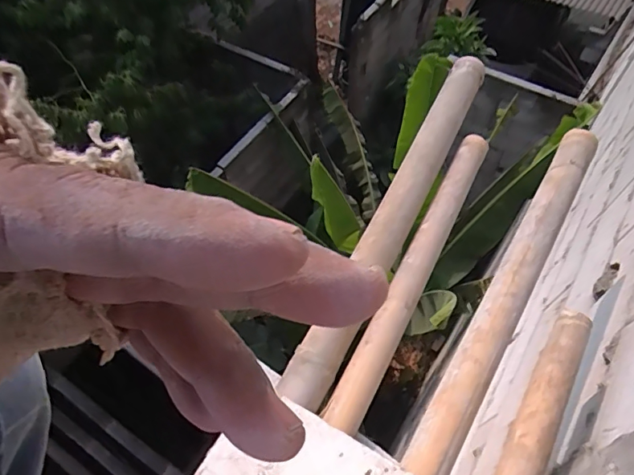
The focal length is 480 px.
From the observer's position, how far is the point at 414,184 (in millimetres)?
763

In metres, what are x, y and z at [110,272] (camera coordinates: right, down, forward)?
(-0.036, 0.006, 0.084)

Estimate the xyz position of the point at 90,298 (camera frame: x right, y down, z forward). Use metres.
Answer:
(-0.049, 0.013, 0.103)

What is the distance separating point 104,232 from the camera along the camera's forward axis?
75 mm

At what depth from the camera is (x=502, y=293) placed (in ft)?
2.231

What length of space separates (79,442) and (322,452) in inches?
77.04

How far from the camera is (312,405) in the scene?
2.034 ft

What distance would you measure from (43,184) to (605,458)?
2.134 ft

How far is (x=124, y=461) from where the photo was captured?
2038 mm

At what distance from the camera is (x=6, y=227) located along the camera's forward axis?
0.074 meters

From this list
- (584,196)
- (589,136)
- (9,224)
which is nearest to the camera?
(9,224)

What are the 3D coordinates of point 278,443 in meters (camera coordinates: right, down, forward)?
(-0.008, 0.045, 0.105)

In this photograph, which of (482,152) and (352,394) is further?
(482,152)

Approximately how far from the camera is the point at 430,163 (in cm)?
78.9

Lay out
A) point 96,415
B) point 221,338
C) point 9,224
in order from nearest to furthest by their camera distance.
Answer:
point 9,224 → point 221,338 → point 96,415

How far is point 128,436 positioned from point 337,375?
1769mm

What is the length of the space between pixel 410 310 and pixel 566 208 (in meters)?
0.287

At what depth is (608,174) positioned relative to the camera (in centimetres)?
149.5

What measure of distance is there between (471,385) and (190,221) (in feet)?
2.005

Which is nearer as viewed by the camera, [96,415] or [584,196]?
[584,196]

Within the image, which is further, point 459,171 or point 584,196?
point 584,196

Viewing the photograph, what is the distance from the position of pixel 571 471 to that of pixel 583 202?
127.2 centimetres

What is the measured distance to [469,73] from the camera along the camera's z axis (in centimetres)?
86.2
